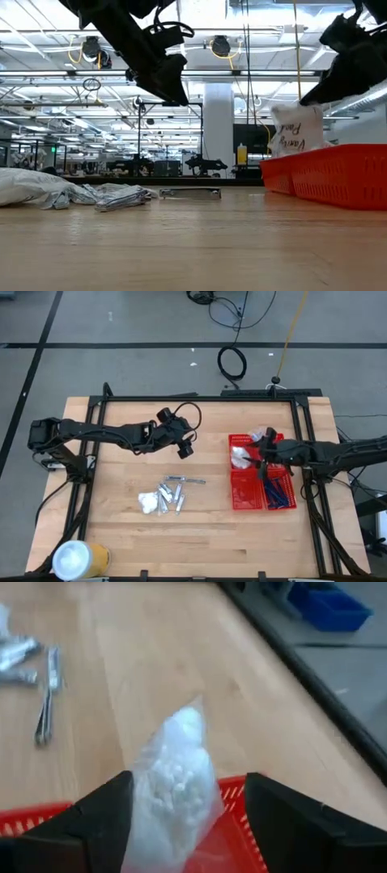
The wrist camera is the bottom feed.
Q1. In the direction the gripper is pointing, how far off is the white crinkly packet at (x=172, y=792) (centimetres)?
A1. 1.1 cm

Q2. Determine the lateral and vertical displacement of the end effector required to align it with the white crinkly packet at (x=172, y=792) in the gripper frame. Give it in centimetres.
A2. 0.5 cm to the left, then 1.3 cm down

